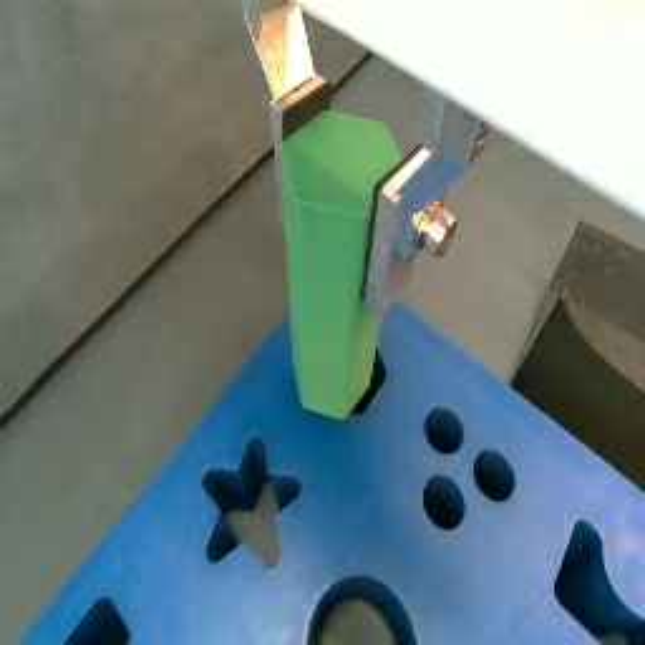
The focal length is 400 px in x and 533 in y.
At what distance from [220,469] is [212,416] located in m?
0.021

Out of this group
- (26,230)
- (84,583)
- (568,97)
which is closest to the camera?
(568,97)

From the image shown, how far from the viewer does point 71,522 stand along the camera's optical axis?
0.221 m

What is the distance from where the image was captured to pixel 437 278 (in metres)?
0.292

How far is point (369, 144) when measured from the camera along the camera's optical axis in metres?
0.133

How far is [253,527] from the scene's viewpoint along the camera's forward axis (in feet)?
0.698

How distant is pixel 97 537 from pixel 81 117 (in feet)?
0.679

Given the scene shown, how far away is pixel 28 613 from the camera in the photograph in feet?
0.660

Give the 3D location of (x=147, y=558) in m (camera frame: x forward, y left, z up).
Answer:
(0.166, 0.071, -0.074)

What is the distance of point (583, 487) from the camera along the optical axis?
0.173 meters

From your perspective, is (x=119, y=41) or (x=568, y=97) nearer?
(x=568, y=97)

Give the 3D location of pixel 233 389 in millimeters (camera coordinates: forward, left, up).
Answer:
(201, 42, -24)

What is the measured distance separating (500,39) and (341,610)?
19.3cm

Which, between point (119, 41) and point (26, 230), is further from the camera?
point (119, 41)

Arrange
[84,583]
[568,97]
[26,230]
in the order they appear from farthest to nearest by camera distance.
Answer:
[26,230], [84,583], [568,97]

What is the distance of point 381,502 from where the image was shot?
6.80 inches

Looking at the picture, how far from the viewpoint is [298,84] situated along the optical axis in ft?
0.441

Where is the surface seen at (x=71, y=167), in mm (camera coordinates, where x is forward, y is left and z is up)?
(267, 166, 81)

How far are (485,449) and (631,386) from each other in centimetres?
7.7

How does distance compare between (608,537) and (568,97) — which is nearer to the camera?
(568,97)

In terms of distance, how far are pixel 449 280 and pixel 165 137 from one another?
0.232 meters

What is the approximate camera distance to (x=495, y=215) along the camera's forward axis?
0.320 meters

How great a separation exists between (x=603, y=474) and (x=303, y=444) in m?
0.135
